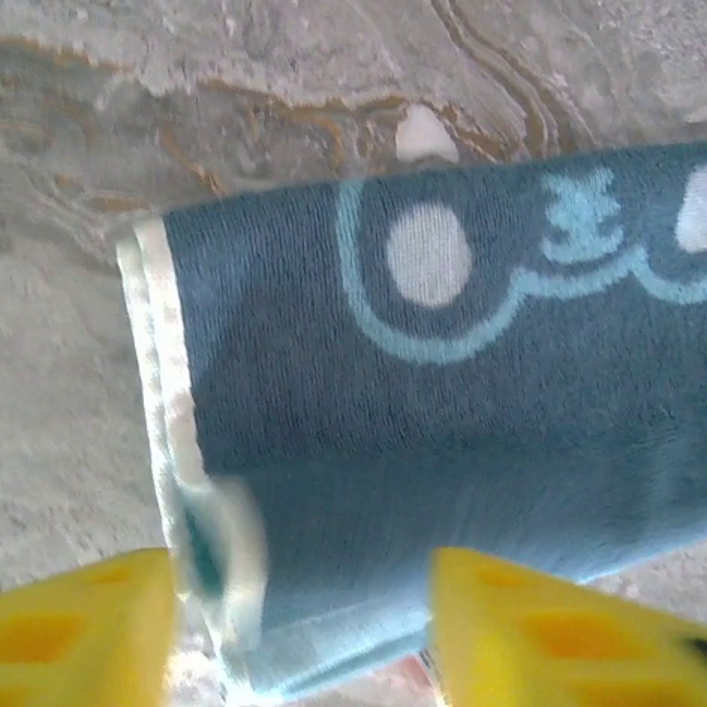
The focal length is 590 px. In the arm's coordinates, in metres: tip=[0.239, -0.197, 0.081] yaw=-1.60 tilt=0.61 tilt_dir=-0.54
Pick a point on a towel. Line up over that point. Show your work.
Towel: at (505, 360)
Going straight down, the gripper lands at: (237, 524)
Gap right in the picture ~ 0.078 m
Gap up in the picture ~ 0.041 m
Picture right, in the arm's axes = (cos(yaw), sin(yaw)) = (cos(-1.60), sin(-1.60)) = (-0.029, -1.000)
Picture up, in the arm's axes = (-sin(yaw), cos(yaw)) = (1.000, -0.029)
Move = gap right * picture right + gap up * picture up = 0.078 * (-0.029, -1.000) + 0.041 * (1.000, -0.029) = (0.039, -0.079) m
Target = tip + move = (0.239, -0.197) + (0.039, -0.079) = (0.278, -0.276) m
Length of the move = sqrt(0.039**2 + (-0.079)**2) = 0.088 m
Lined up before moving (within 0.02 m)? 0.088 >= 0.02, so no
